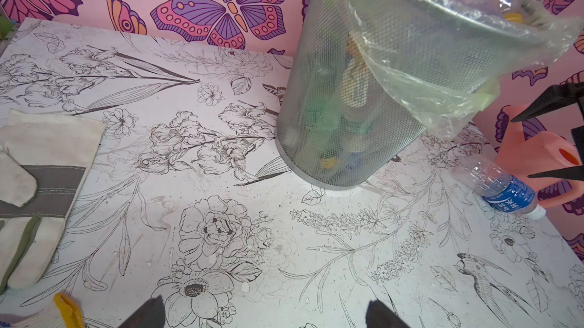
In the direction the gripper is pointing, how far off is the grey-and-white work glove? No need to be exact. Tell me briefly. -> 0.19 meters more.
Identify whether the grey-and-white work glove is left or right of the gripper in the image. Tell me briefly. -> That's left.
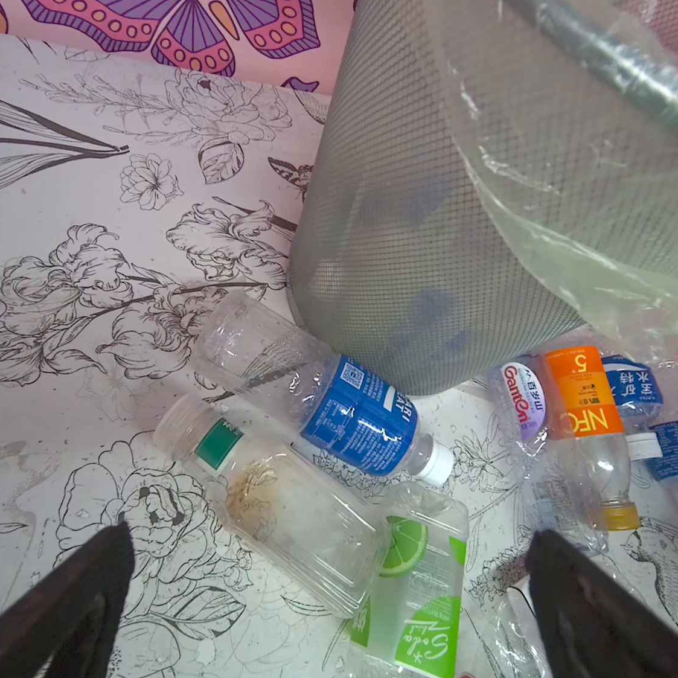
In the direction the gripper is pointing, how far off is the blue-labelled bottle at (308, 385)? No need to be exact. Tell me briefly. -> 0.19 meters more.
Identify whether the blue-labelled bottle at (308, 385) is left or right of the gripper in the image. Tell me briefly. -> That's left.
